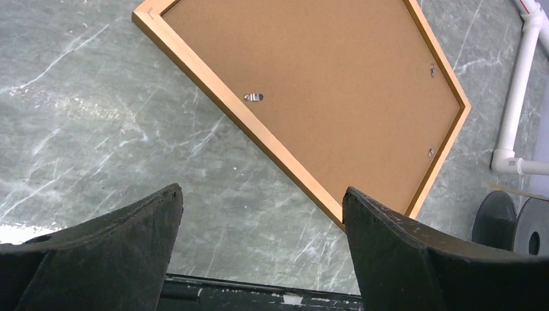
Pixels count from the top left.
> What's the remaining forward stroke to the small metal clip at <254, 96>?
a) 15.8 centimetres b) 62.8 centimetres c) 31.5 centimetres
a)
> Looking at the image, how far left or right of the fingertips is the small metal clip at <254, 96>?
left by 1.6 centimetres
